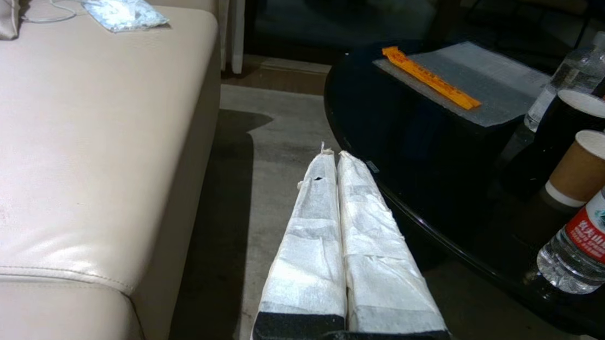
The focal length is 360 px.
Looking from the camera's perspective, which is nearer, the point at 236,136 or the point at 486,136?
the point at 486,136

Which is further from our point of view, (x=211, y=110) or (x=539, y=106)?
(x=211, y=110)

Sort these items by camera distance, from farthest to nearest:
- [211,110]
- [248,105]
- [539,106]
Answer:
[248,105] → [211,110] → [539,106]

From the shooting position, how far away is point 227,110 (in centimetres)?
140.2

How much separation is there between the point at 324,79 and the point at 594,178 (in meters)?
1.37

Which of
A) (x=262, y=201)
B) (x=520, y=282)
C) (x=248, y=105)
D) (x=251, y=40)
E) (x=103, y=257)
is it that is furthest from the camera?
(x=251, y=40)

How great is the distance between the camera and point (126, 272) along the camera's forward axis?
36.2cm

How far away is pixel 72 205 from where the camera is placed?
15.60 inches

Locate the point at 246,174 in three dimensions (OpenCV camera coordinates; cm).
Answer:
(-17.9, 1.6, 113.2)

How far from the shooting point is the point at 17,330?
29.3 cm

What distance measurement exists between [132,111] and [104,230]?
0.22 metres

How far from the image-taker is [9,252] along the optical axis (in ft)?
1.13

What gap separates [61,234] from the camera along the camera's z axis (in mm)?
369

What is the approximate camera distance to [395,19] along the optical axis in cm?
174.7

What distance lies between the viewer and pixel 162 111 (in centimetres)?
55.2

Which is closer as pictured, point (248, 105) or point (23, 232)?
point (23, 232)

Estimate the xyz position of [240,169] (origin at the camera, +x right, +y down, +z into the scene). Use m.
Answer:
(-0.203, 0.000, 1.146)

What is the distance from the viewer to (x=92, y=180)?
1.401 ft

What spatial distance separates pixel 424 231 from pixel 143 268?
0.34 meters

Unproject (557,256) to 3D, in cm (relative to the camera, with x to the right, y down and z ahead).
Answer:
(28.8, 9.8, 39.3)

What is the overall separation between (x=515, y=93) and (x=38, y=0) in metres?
1.11

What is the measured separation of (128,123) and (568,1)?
216.7 centimetres

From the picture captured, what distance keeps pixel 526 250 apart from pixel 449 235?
4.03 inches
